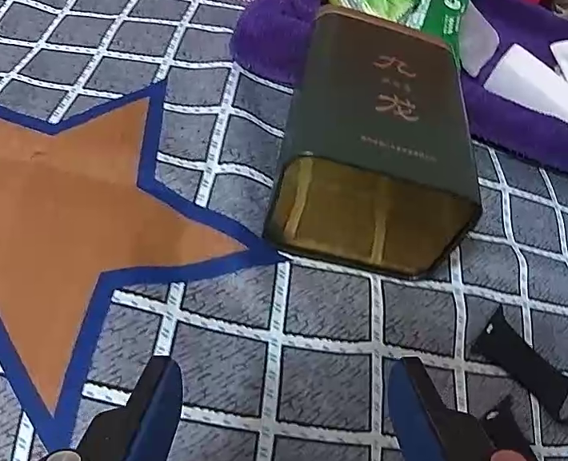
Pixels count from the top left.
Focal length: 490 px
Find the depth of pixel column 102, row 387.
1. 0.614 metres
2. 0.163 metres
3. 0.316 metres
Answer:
2
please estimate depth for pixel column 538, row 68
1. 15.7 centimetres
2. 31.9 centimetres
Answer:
2
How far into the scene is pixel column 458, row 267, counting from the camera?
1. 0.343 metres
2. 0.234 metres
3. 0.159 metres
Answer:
2
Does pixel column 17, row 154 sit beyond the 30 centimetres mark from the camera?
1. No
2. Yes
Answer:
1
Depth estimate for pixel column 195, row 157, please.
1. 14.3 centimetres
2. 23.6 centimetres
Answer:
2
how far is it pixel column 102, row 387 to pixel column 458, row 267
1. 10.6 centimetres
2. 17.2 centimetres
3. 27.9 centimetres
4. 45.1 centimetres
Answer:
2
